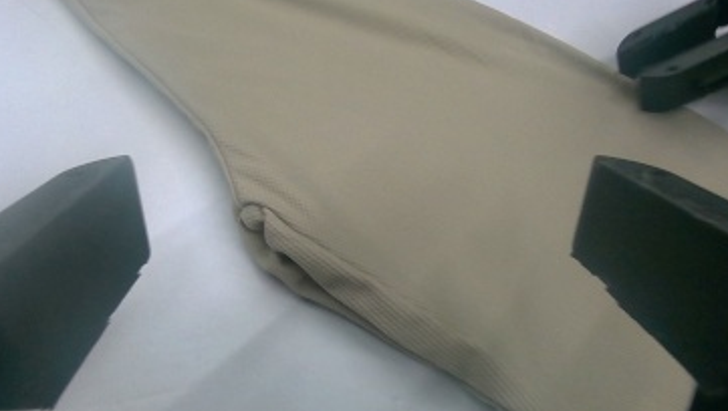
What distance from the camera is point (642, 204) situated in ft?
0.23

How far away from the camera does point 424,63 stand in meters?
0.20

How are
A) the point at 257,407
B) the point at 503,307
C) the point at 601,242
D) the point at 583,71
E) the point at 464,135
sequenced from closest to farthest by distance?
the point at 601,242 → the point at 257,407 → the point at 503,307 → the point at 464,135 → the point at 583,71

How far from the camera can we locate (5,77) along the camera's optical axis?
165 millimetres

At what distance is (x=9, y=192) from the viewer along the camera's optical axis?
13.5cm

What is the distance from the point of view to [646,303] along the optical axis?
6.9 centimetres

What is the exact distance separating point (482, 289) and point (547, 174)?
6.3 cm

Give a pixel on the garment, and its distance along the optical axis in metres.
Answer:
[416, 160], 0.162 metres

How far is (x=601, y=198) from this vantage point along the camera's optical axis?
0.08 meters

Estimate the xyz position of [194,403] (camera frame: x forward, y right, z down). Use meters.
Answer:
(0.109, -0.043, 0.050)

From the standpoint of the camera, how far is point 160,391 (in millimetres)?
109

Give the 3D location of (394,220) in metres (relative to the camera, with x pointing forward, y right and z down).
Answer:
(0.137, 0.009, 0.005)

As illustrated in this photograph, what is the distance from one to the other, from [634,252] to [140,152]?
15.0 cm

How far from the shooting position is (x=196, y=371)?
4.45 inches

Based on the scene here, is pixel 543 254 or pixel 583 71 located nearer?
pixel 543 254

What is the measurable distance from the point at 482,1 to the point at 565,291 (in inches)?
7.38

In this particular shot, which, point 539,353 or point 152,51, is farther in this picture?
point 152,51

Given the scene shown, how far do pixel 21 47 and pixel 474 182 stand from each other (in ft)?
0.64
